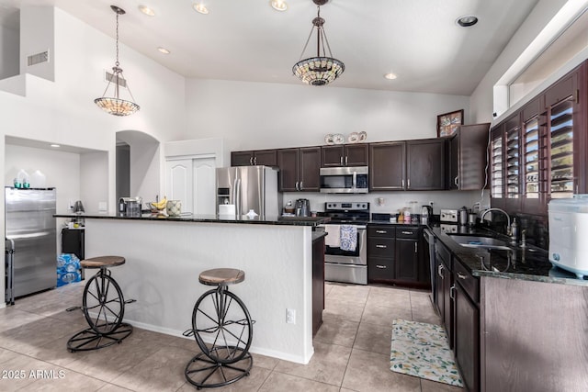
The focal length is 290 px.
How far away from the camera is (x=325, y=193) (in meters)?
5.01

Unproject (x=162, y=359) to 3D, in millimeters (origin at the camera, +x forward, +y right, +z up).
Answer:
(2365, -1068, -1324)

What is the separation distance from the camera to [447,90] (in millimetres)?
4297

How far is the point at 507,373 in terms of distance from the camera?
4.88 feet

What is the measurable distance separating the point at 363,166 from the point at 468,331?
3.13 metres

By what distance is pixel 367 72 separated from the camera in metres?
4.06

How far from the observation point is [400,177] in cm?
446

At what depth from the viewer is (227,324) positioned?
7.89 feet

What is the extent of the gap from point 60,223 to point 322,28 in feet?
15.6

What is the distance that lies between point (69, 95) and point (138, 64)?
136 centimetres

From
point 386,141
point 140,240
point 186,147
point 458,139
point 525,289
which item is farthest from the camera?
point 186,147

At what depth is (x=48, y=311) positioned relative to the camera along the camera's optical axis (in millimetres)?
3328

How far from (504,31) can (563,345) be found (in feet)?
8.63

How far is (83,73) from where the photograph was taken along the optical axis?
4254 mm

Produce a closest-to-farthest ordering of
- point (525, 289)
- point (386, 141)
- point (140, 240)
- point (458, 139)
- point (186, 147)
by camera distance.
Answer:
point (525, 289) → point (140, 240) → point (458, 139) → point (386, 141) → point (186, 147)

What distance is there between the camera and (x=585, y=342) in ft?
4.50

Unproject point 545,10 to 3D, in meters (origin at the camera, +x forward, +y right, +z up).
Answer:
(2.16, 1.86, 1.37)

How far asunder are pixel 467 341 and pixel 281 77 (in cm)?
455

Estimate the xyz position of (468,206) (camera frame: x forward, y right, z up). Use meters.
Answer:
(4.34, 2.58, -0.15)

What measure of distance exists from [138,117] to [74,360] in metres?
3.99

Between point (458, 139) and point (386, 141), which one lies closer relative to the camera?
point (458, 139)

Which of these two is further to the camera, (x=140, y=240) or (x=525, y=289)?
(x=140, y=240)

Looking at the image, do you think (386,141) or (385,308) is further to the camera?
(386,141)
